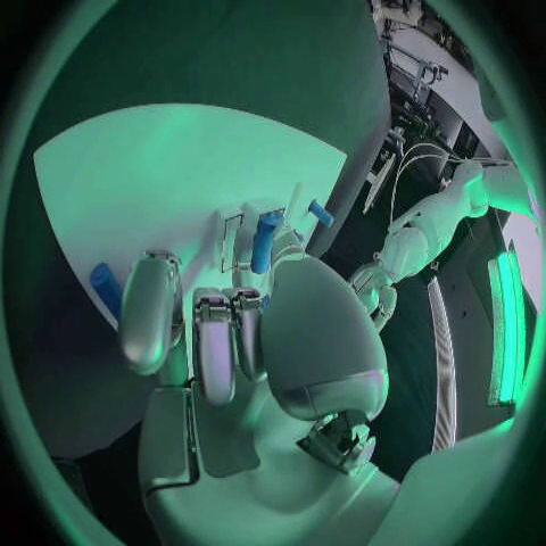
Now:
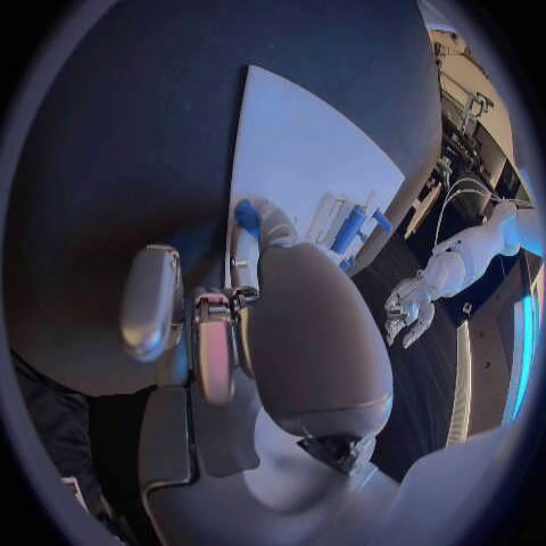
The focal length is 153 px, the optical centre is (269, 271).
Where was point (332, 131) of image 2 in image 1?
[185, 135]
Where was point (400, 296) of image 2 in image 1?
[357, 287]
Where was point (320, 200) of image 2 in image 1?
[208, 225]
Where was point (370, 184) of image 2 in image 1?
[292, 176]
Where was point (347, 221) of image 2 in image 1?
[257, 235]
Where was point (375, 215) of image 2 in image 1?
[312, 208]
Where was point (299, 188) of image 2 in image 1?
[164, 228]
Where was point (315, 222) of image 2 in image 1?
[215, 249]
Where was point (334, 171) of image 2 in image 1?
[215, 182]
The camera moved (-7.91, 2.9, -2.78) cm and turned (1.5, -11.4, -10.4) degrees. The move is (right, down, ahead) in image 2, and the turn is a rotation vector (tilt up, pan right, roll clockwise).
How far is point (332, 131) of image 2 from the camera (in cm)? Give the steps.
Match in image 1: (185, 135)
Lens distortion: too large to triangulate
Estimated depth ≈ 10.6 cm
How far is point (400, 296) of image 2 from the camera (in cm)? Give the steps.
Match in image 1: (357, 287)
Lens distortion: too large to triangulate
Estimated depth ≈ 31.5 cm
